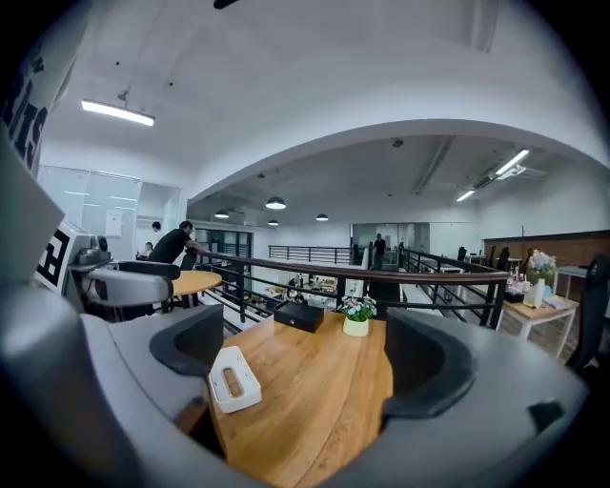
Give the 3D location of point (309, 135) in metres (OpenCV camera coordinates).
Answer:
(0.070, -1.010, 1.209)

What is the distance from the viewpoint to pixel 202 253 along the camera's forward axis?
2218mm

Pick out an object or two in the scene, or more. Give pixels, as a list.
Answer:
- container (234, 378)

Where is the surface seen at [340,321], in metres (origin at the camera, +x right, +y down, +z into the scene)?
(0.219, 0.460, 0.740)

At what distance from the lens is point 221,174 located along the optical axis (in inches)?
79.05

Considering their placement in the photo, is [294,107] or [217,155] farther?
[217,155]

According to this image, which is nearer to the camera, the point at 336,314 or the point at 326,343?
the point at 326,343

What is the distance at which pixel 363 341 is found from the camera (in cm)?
54.8

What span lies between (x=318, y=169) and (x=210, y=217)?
476.1cm

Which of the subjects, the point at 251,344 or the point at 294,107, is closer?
the point at 251,344

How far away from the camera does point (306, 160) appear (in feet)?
12.11

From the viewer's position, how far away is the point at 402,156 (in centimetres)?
301.0

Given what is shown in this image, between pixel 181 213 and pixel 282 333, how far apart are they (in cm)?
342.0

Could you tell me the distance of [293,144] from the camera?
1.30 meters

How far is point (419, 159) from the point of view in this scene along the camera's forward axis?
116.04 inches

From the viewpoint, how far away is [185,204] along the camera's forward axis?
105.22 inches

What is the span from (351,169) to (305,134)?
331.3 centimetres

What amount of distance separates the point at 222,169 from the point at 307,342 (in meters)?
2.53
